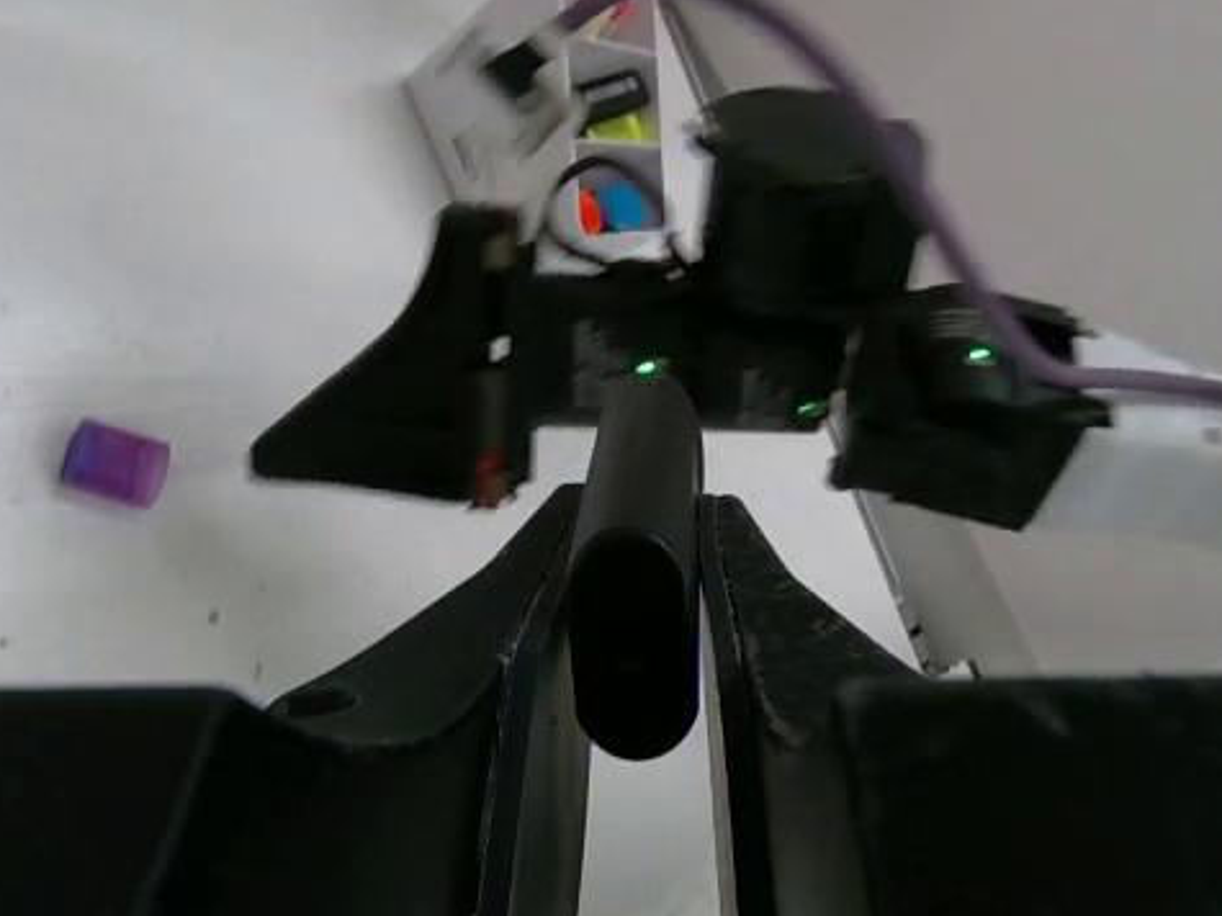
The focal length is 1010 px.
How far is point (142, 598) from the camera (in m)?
0.362
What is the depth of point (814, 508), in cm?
79.1
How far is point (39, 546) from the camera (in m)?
0.342
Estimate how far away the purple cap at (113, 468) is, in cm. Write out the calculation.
Actual size ~ 2.6 cm
Opposite edges: (105, 498), (126, 429)
Size in the image = sqrt((126 - 105)**2 + (498 - 429)**2) = 72 px
Depth = focal length * actual size / size in the image = 1010 * 2.6 / 72 = 36.5 cm
